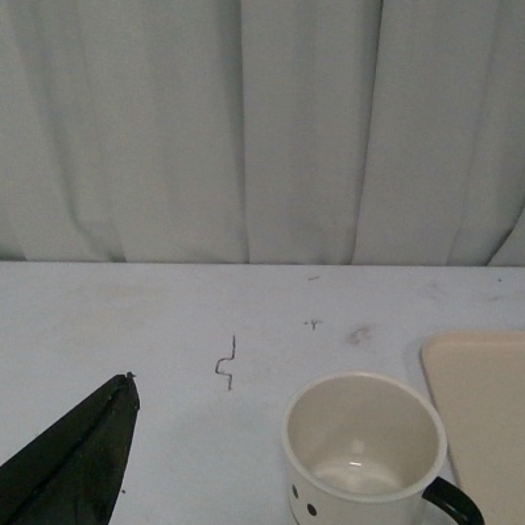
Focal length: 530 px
> How far do the fingertips need to slide left or right to match up with the handle near (474,524)? (Unit: inches) Count right as positive.
3.4
> Robot, how far forward along the tool axis is the handle near (474,524) from your fingertips? (Unit: inches)
3.5
> What's the remaining forward stroke to the mug near (360,475)? (Unit: inches)
6.6
> How far is the mug near (360,475) displaced sideways from the gripper fingers? (Unit: inches) Count right as positive.
1.6
